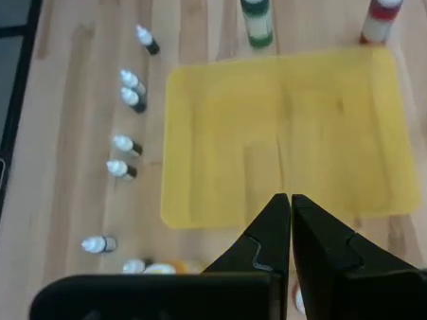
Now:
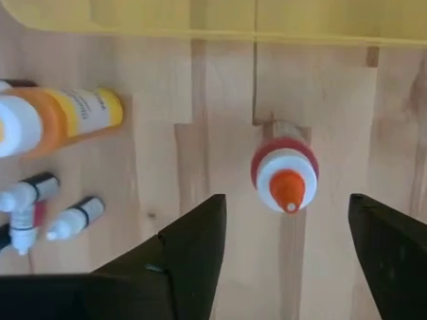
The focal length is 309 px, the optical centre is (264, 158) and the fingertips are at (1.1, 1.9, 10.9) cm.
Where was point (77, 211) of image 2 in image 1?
out of view
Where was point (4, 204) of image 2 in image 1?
out of view
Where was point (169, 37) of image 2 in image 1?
[233, 225]
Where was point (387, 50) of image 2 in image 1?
[366, 218]
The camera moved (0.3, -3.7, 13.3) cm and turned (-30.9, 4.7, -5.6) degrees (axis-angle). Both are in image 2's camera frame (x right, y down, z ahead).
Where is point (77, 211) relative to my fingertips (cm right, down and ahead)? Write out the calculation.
Same point in image 1: out of view, so can't triangulate
Depth ≈ 21.7 cm
Right of the camera ≈ -13.3 cm
Down from the camera ≈ 3.8 cm
Offset = (right, down, depth) − fingertips = (-13.3, 3.8, 21.7) − (1.1, 1.9, 10.9) = (-14.4, 1.9, 10.8) cm
If I closed now, would that point be between the fingertips? no
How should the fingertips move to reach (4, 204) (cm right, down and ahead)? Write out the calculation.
Same point in image 1: out of view, so can't triangulate
Depth ≈ 19.6 cm
Right of the camera ≈ -16.7 cm
Down from the camera ≈ 3.0 cm
Offset = (right, down, depth) − fingertips = (-16.7, 3.0, 19.6) − (1.1, 1.9, 10.9) = (-17.8, 1.1, 8.7) cm
If I closed now, would that point be between the fingertips? no
